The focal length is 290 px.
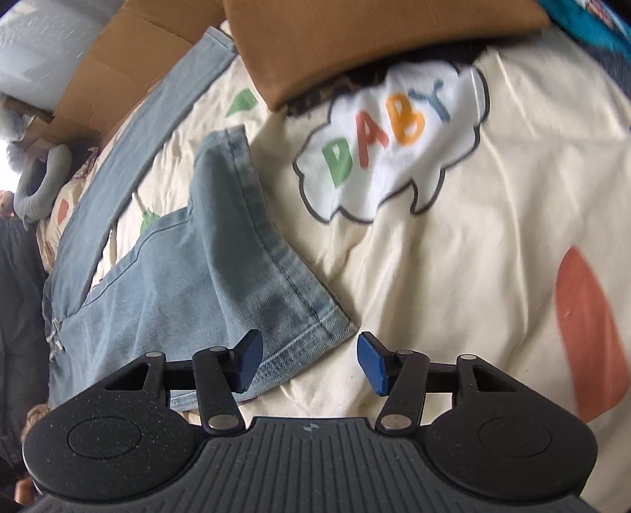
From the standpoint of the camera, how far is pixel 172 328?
0.279 meters

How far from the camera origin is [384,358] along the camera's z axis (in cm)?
10.0

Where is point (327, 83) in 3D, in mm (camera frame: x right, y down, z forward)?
(13, -156, 212)

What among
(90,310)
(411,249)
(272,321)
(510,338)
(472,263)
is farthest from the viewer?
(90,310)

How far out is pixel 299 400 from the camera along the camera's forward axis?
0.204 metres

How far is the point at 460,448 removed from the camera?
0.046m

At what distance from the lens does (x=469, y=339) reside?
15.2 cm

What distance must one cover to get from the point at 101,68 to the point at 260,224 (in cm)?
70.2

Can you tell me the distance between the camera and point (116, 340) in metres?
0.349

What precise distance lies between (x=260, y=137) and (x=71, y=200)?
740mm

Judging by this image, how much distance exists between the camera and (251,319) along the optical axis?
209 millimetres

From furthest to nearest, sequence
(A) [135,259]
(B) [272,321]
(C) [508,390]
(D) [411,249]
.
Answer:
(A) [135,259]
(B) [272,321]
(D) [411,249]
(C) [508,390]

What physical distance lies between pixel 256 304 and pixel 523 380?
7.37 inches

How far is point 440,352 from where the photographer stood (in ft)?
0.534

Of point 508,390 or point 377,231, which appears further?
point 377,231

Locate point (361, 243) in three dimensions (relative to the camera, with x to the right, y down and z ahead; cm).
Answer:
(3.4, -1.8, 20.3)

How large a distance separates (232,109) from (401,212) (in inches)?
10.19

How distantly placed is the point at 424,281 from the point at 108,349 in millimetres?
437

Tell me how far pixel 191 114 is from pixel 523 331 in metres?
0.466

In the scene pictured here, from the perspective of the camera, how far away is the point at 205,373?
0.080m

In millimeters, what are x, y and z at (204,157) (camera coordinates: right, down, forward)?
(-90, -94, 223)

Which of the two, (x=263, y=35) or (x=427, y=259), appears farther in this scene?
(x=263, y=35)

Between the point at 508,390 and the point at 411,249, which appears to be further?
the point at 411,249
